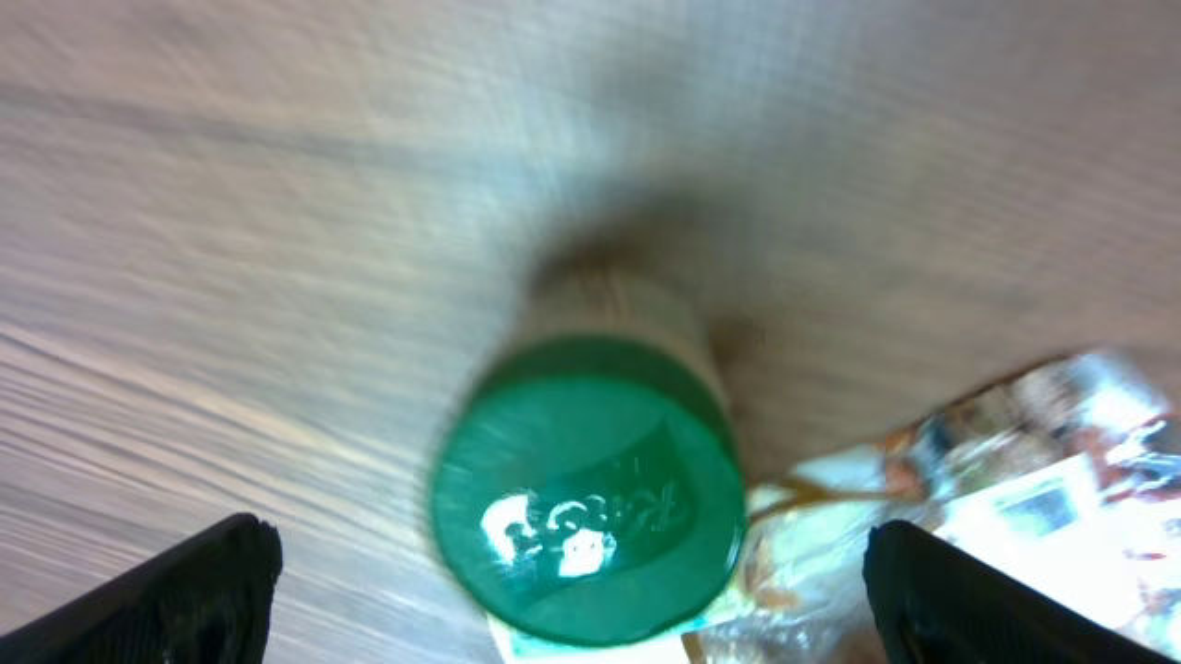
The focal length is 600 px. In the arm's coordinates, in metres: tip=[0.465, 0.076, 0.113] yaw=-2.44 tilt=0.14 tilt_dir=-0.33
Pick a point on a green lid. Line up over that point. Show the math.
Green lid: at (587, 509)
Going straight down, the gripper lands at: (593, 472)
Gap right in the picture ≈ -0.001 m
Gap up in the picture ≈ -0.009 m
Picture right, in the arm's axes = (cos(yaw), sin(yaw)) = (cos(-2.44), sin(-2.44)) = (-0.764, -0.645)
Picture up, in the arm's axes = (-sin(yaw), cos(yaw)) = (0.645, -0.764)
Move = gap right × picture right + gap up × picture up = -0.001 × (-0.764, -0.645) + (-0.009) × (0.645, -0.764) = (-0.005, 0.008) m
Target = tip + move = (0.465, 0.076) + (-0.005, 0.008) = (0.460, 0.084) m
Distance to move = √((-0.005)² + 0.008²) = 0.009 m
Lined up already (within 0.02 m)? 0.009 < 0.02, so yes
